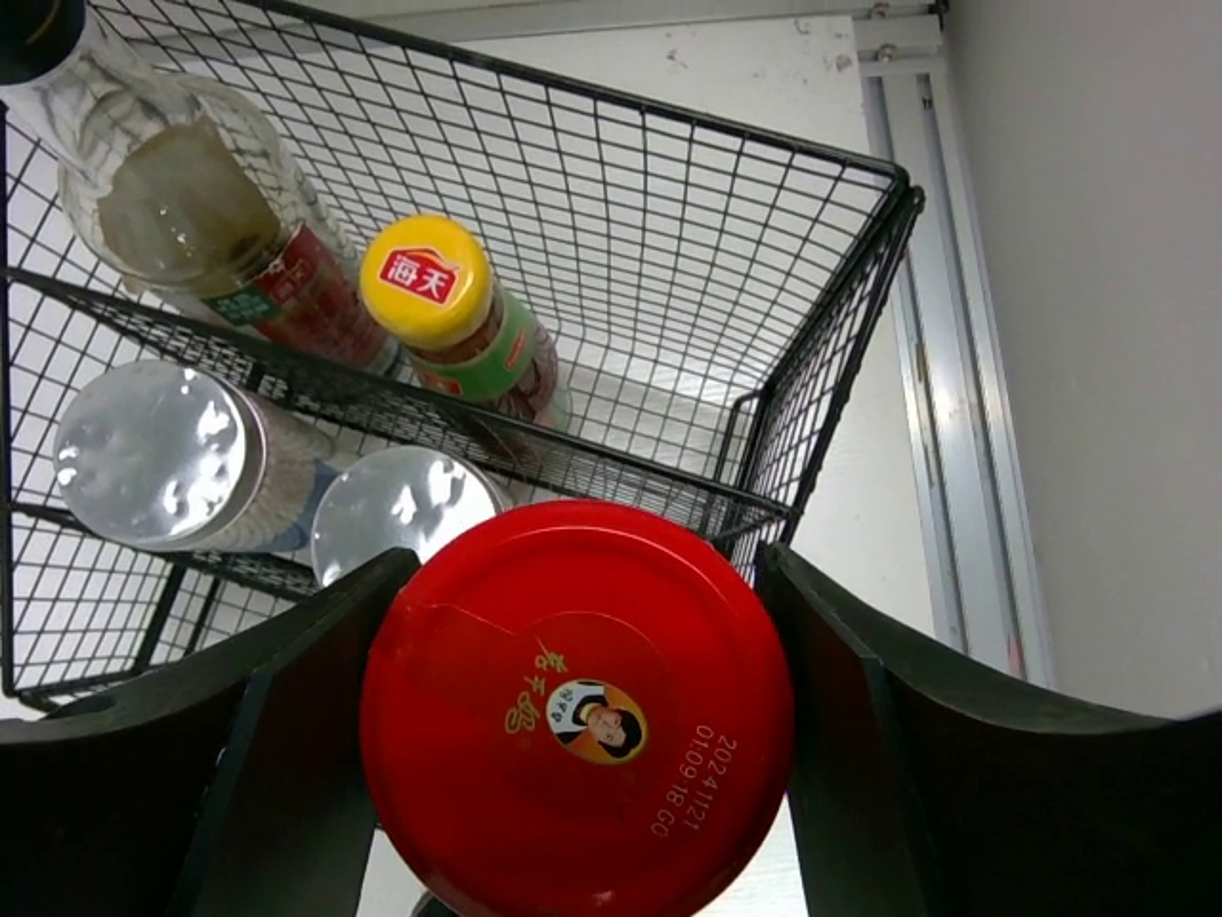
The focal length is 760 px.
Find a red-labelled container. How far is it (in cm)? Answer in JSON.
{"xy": [579, 702], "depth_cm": 10.3}
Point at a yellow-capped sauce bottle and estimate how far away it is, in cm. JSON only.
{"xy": [478, 344], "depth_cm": 21.3}
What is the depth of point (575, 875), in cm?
10.0
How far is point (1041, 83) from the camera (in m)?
0.419
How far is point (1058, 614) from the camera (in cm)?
40.8
